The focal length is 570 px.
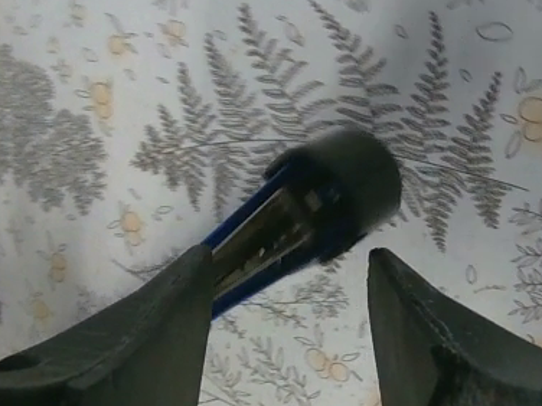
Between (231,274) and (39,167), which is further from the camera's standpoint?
(39,167)

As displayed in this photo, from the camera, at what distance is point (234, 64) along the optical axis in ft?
0.714

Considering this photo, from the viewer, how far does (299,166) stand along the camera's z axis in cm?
17.4

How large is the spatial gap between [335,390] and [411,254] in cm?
6.8

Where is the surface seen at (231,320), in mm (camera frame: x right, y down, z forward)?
(-17, 50, 245)

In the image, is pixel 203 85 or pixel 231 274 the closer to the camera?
pixel 231 274

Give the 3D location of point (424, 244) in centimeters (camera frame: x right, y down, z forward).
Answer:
(5.3, 1.4, 19.4)

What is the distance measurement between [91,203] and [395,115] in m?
0.158

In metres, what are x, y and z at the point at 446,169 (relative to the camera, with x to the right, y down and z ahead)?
(0.058, -0.011, 0.184)

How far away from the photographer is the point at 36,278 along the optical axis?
0.311 m

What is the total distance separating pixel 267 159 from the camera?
0.219 meters

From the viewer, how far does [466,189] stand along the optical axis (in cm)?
18.2

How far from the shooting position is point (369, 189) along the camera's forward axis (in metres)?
0.176

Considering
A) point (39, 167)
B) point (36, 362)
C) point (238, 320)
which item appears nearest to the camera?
point (36, 362)

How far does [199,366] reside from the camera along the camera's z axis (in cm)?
13.1

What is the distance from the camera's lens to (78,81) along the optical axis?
0.263m

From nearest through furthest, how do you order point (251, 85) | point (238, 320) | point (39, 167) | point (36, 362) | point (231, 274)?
1. point (36, 362)
2. point (231, 274)
3. point (251, 85)
4. point (238, 320)
5. point (39, 167)

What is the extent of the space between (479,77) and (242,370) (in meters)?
0.156

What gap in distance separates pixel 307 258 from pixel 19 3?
19.8cm

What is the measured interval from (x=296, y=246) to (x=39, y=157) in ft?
0.560

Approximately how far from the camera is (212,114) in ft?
0.746

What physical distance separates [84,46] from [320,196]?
0.148 meters

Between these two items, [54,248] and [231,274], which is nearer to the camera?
[231,274]
